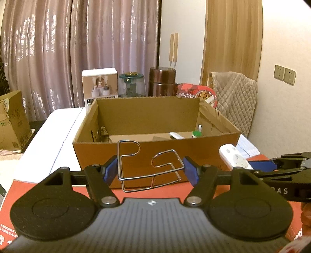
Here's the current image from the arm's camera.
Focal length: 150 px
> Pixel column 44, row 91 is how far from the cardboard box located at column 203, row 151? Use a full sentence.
A string stretched from the cardboard box located at column 203, row 151 to pixel column 44, row 91 would measure 166.2 centimetres.
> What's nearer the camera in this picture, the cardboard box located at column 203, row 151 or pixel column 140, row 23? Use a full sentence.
From the camera's viewpoint, the closer of the cardboard box located at column 203, row 151 and pixel column 140, row 23 is the cardboard box located at column 203, row 151.
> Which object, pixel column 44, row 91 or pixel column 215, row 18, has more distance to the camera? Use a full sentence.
Given pixel column 44, row 91 and pixel column 215, row 18, the farther one from the lens is pixel column 44, row 91.
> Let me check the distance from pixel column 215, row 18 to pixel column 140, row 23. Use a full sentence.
The vector from pixel column 215, row 18 to pixel column 140, row 23 has a length of 82.8 centimetres.
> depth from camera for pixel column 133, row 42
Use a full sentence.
The depth of pixel column 133, row 42 is 122.4 centimetres.
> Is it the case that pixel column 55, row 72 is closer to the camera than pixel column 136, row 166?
no
